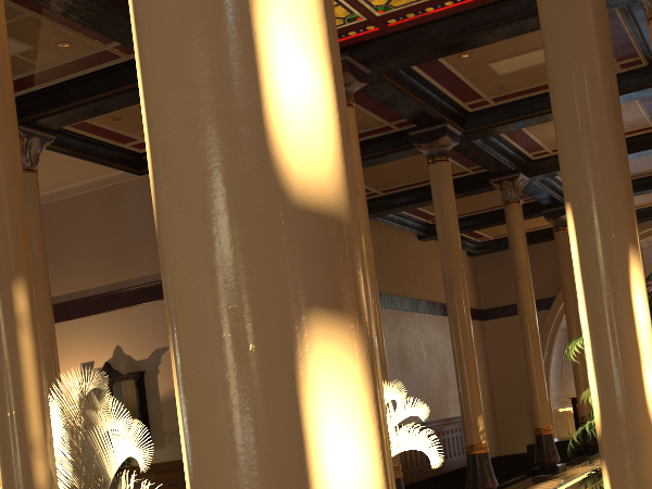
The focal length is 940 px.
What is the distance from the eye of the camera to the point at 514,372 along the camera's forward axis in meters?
27.0

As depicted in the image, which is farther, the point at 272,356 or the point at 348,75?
the point at 348,75

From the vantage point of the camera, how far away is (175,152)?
159 centimetres

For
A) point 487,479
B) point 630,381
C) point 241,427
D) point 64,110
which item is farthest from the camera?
point 487,479

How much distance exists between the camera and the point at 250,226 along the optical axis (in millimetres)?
1523

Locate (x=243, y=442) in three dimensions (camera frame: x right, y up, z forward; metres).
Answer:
(-0.12, -0.31, 1.47)

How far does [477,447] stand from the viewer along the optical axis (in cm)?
1402

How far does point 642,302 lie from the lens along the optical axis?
458 centimetres

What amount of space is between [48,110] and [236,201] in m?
11.8

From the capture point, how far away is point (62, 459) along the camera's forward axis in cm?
702

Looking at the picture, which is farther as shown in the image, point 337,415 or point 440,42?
point 440,42

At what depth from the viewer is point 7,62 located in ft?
22.5

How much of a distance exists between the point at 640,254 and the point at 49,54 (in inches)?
346

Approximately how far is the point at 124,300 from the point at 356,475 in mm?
15467

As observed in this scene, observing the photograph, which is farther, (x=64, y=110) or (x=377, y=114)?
(x=377, y=114)

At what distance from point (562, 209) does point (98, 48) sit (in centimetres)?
1317

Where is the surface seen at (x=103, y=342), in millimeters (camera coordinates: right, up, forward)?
(-3753, -1717, 16685)

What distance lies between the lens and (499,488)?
16107 millimetres

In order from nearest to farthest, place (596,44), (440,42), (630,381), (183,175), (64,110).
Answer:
1. (183,175)
2. (630,381)
3. (596,44)
4. (440,42)
5. (64,110)

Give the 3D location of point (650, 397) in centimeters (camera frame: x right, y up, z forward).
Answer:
(160, -74, 446)

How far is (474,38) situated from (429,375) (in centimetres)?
1265

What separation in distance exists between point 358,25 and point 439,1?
40.9 inches

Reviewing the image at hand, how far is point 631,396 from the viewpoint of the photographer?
445 cm
